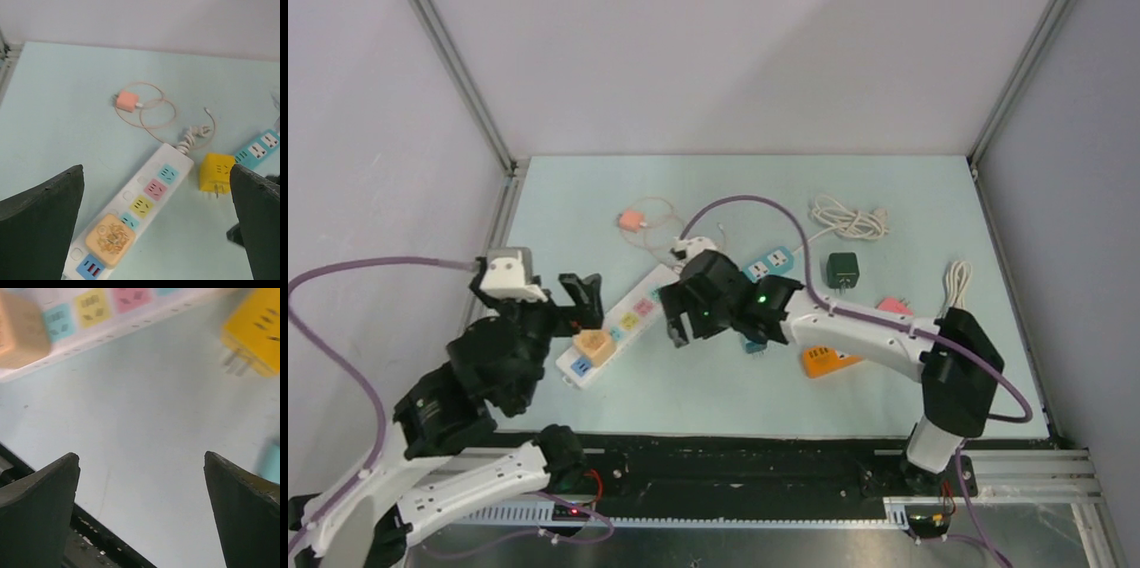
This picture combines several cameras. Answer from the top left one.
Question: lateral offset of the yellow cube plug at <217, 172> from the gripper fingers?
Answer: Right: 0.11 metres

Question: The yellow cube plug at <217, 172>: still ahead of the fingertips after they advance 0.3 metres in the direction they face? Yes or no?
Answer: No

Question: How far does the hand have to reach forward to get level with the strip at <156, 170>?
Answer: Around 0.19 metres

